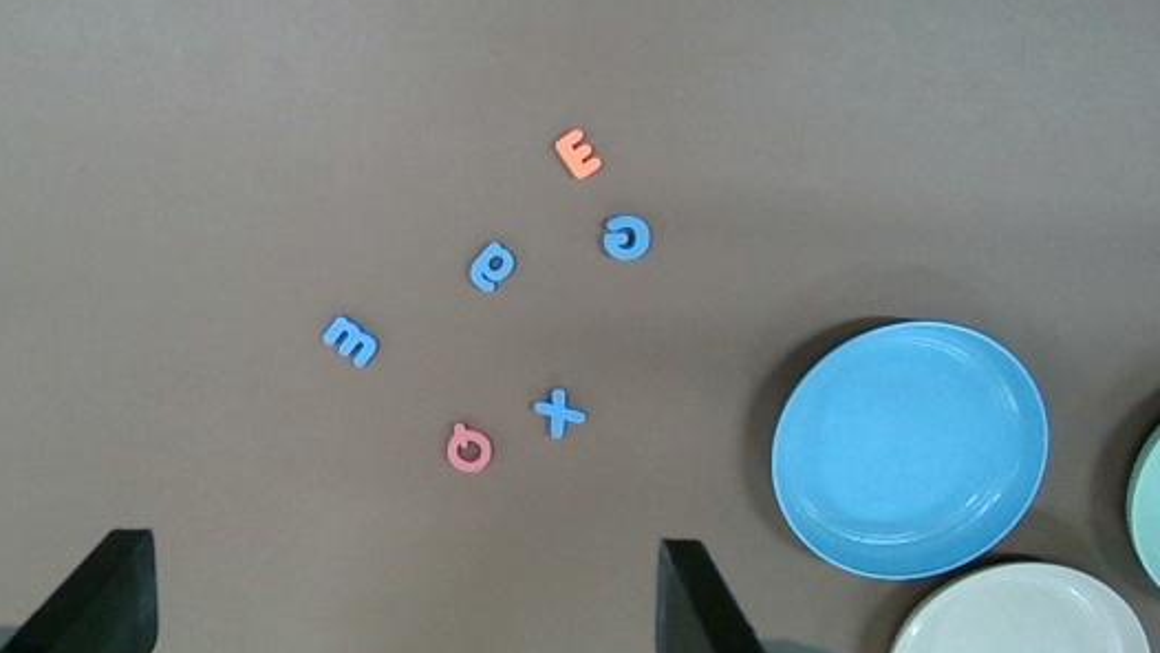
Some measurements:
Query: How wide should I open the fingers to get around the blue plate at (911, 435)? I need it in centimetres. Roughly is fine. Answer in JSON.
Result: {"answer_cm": 20}
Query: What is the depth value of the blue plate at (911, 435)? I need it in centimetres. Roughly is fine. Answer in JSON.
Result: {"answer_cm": 63}
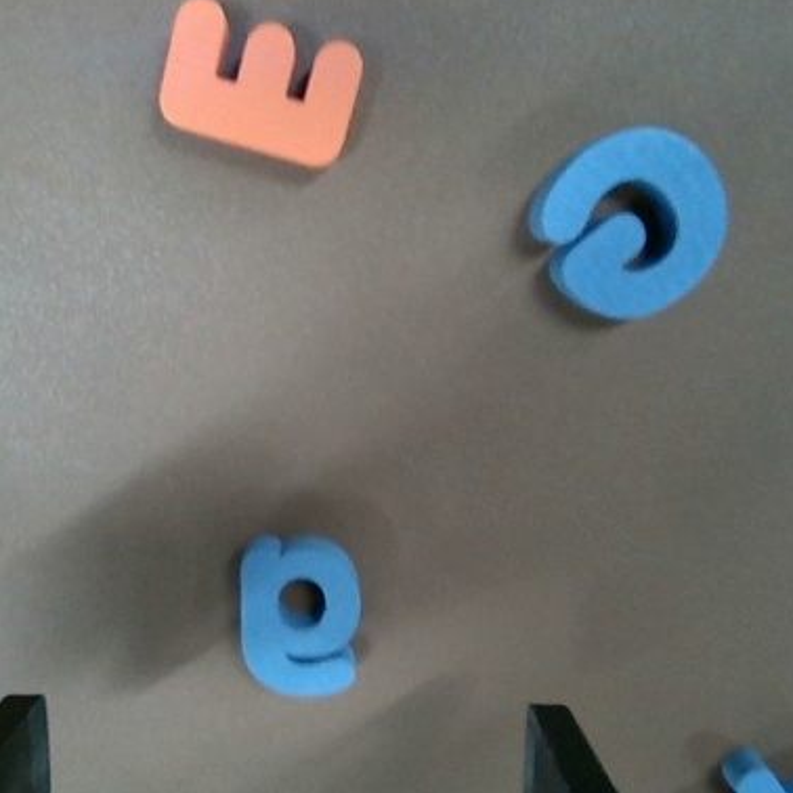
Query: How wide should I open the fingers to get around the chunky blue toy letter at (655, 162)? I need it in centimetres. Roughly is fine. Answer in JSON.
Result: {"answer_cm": 3}
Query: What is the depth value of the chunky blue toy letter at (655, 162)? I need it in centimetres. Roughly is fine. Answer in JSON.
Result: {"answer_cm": 14}
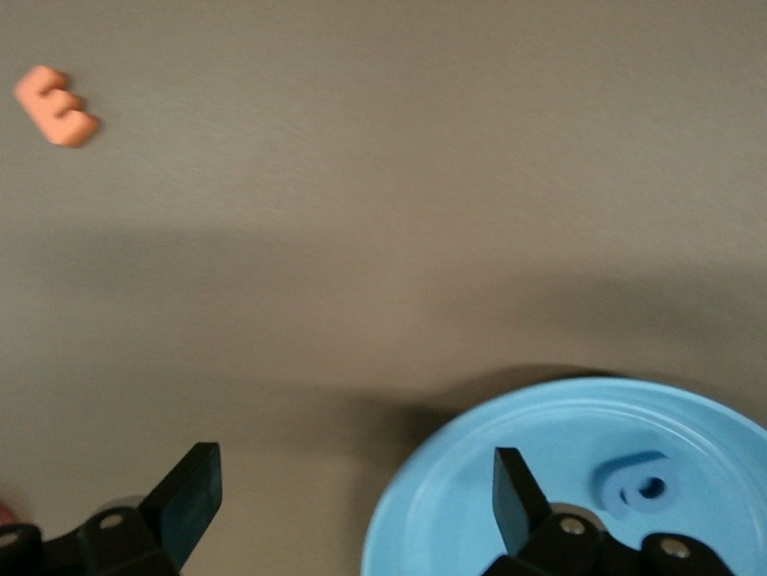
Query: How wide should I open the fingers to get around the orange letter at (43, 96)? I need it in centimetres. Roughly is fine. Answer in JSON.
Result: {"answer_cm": 2}
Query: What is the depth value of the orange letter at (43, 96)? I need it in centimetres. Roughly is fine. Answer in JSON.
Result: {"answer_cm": 21}
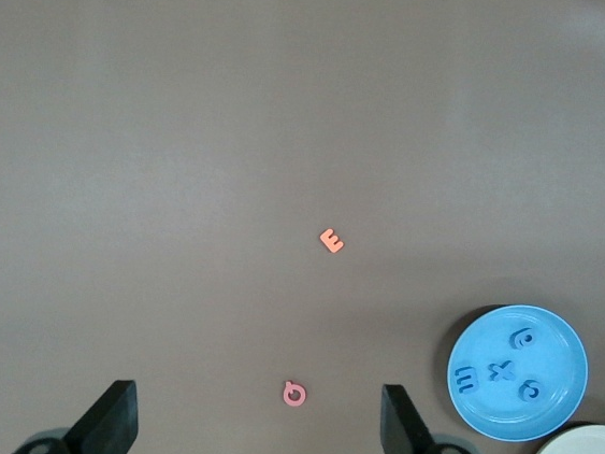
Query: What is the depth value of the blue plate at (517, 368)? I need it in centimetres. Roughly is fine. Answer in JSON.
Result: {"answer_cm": 60}
